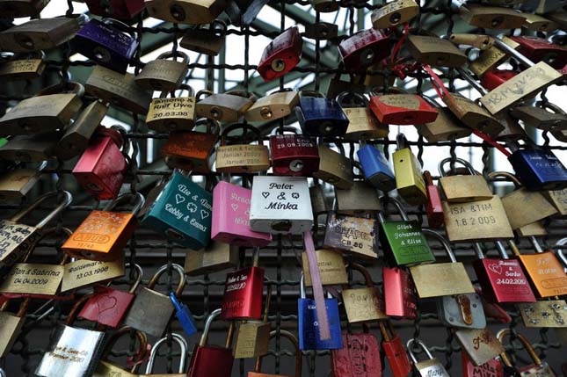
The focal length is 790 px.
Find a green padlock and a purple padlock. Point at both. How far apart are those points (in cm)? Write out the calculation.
Green padlock: at (403, 239), depth ≈ 53.7 cm
Purple padlock: at (106, 43), depth ≈ 53.7 cm
Difference across the image ≈ 24.1 cm
Depth difference = 53.7 - 53.7 = 0.0 cm
Total distance = √(difference across the image² + depth difference²) = √(24.1² + 0.0²) = 24.1 cm
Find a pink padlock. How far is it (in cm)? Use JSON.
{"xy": [234, 217], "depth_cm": 51.0}
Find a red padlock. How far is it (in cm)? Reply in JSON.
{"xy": [102, 164], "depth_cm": 52.0}
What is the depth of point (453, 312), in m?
0.52
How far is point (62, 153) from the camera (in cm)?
54.6
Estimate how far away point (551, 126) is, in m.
0.58
